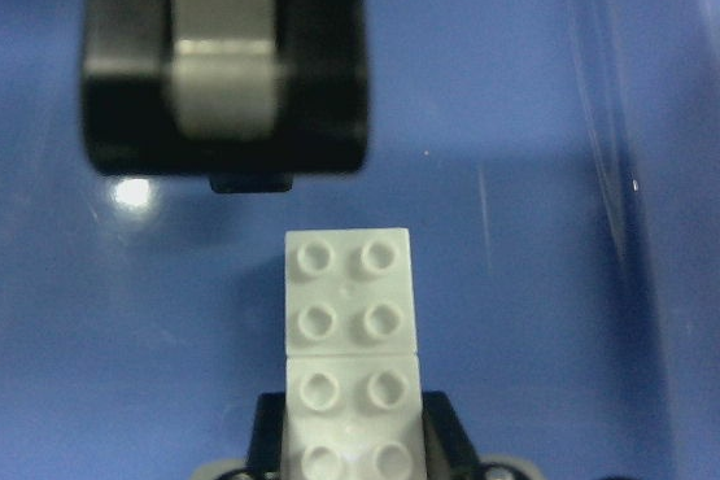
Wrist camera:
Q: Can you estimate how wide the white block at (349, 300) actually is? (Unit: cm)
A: 3.1
